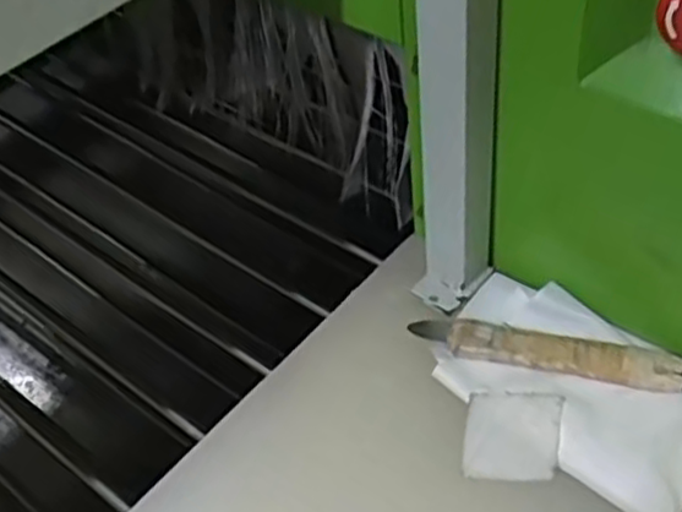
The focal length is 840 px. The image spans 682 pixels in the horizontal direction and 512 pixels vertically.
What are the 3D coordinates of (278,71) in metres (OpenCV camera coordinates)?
(-0.044, -0.130, 0.594)

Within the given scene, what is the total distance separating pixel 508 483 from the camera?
1.471ft

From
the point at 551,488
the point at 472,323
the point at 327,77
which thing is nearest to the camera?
the point at 551,488

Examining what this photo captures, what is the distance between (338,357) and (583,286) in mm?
166

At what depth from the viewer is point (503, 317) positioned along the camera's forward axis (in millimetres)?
518

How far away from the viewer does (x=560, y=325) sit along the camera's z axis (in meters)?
0.506

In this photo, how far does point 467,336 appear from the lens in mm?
509

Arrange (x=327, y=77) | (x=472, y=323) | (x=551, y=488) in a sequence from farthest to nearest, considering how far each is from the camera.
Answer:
(x=327, y=77) → (x=472, y=323) → (x=551, y=488)

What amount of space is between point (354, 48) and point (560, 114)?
169 mm

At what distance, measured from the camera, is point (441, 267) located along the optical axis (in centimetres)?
54.3

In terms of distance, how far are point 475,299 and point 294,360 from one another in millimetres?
122

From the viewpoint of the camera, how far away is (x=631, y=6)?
0.408m

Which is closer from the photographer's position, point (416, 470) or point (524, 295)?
point (416, 470)

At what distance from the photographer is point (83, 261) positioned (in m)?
0.944

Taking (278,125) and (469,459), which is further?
(278,125)

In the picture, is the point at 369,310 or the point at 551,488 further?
the point at 369,310

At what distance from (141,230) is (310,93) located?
423 mm

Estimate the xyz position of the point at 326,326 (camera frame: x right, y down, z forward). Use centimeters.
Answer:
(-0.9, 4.5, 53.6)

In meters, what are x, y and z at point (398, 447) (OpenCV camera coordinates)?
(0.032, 0.107, 0.466)

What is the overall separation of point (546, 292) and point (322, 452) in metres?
0.168

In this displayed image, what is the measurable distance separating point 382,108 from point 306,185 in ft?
0.365

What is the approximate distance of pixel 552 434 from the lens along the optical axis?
0.458m

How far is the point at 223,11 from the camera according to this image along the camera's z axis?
608 millimetres
